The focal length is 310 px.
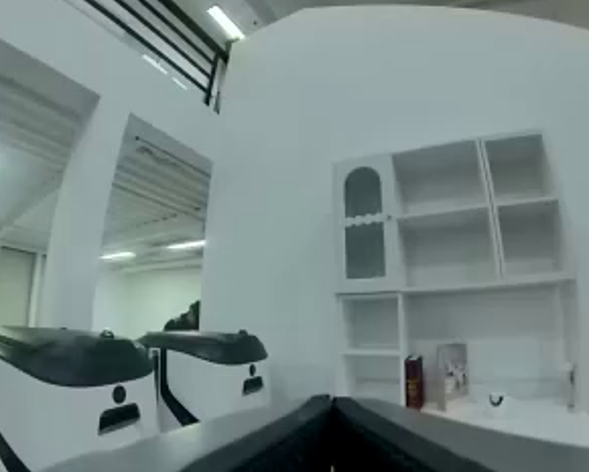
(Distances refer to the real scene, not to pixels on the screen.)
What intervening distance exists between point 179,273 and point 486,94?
5667 mm

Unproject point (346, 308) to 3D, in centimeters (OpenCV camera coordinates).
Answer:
(24.1, 34.2, 140.6)

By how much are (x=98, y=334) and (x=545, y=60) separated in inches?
97.00

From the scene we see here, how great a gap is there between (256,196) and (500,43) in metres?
1.875

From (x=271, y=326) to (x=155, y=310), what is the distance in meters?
5.042

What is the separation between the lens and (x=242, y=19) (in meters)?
4.072

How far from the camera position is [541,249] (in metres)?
1.127

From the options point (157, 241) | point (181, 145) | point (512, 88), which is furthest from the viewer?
point (157, 241)

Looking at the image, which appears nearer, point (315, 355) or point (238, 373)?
point (238, 373)

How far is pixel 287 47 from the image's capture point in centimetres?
241.5

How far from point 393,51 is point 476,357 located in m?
1.927

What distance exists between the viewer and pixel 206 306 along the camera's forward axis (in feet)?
7.176

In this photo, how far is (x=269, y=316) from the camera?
186.5 cm

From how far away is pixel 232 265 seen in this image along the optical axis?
83.76 inches

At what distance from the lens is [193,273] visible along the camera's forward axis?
558.0cm

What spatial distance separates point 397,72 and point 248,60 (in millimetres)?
1522

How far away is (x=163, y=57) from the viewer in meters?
2.353

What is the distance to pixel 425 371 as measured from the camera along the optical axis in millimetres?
1310

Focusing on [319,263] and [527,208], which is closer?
[527,208]

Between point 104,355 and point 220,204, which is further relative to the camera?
point 220,204

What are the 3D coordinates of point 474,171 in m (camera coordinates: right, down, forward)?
(0.916, -0.338, 1.403)

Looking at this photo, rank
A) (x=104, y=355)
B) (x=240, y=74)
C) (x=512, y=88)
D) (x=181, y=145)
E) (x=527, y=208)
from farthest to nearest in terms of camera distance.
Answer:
(x=240, y=74) → (x=181, y=145) → (x=512, y=88) → (x=527, y=208) → (x=104, y=355)

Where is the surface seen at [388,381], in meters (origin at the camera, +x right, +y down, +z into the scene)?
(0.457, 0.722, 1.378)
